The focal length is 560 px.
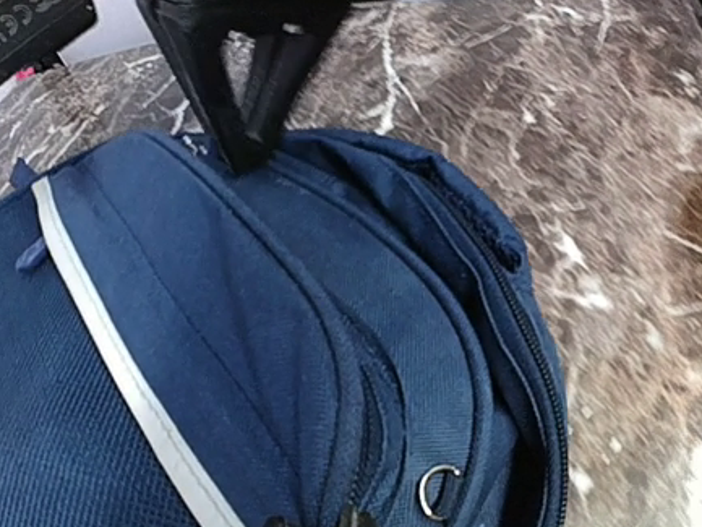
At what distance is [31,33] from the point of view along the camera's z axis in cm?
12.2

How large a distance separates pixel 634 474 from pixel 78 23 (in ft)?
0.761

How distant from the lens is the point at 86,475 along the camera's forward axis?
0.122 meters

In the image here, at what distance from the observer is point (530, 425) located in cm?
13.2

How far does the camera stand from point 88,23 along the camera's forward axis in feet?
0.439

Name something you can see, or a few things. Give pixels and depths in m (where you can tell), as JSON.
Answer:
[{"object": "bag", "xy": [127, 386], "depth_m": 0.136}, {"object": "small metal ring", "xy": [436, 490]}]

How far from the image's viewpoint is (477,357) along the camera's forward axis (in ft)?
0.442

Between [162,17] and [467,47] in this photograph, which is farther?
[467,47]

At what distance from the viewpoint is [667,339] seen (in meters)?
0.202

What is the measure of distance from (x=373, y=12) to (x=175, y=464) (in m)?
0.397

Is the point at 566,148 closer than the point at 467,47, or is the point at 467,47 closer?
the point at 566,148

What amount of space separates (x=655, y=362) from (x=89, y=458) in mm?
201

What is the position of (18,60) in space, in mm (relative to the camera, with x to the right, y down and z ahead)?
(-88, -54, 123)

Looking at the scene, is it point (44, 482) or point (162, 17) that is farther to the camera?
point (162, 17)

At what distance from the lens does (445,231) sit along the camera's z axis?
168 mm

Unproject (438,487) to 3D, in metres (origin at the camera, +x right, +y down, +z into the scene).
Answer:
(0.020, 0.049, 0.116)

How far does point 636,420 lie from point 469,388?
0.101 metres

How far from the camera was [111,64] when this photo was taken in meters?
0.506
